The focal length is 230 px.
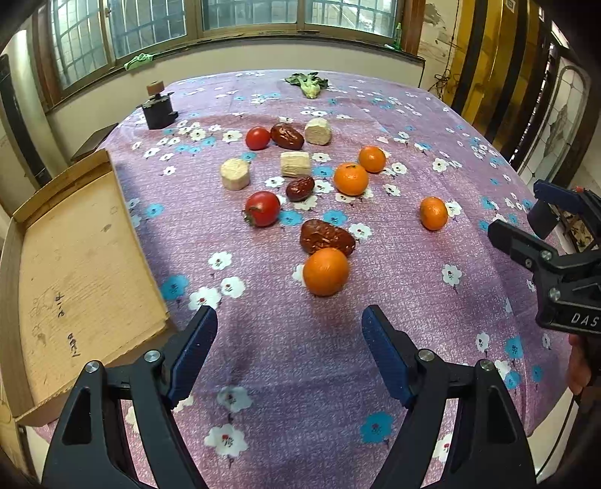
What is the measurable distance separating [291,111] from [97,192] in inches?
13.34

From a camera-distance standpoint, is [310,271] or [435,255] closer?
[310,271]

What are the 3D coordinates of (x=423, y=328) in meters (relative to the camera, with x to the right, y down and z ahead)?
(0.103, 0.062, 0.148)

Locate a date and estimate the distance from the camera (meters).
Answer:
(326, 237), 0.168 meters

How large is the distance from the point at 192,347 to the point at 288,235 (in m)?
0.133

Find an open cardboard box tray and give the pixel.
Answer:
(75, 263)

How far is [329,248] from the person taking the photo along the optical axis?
15.6cm

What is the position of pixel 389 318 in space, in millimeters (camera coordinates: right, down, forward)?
(75, 53, 157)

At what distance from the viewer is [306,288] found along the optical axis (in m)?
0.171

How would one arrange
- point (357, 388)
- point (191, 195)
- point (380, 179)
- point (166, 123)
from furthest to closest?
point (166, 123) > point (380, 179) > point (191, 195) > point (357, 388)

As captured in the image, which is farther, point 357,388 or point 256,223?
point 256,223

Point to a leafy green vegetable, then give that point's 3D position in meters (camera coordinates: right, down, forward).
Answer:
[307, 84], at (0.041, -0.361, 0.422)

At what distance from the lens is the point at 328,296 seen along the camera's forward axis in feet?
0.548

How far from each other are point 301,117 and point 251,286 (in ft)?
1.002

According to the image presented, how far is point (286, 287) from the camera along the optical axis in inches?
6.73

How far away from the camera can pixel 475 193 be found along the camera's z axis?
23.7 centimetres

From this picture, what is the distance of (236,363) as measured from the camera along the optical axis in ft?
0.444

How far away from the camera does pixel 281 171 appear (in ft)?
0.775

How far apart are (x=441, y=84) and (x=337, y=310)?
5.519 ft

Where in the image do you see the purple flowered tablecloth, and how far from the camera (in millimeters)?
[263,339], 147 millimeters

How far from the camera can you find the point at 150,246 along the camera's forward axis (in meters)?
0.190
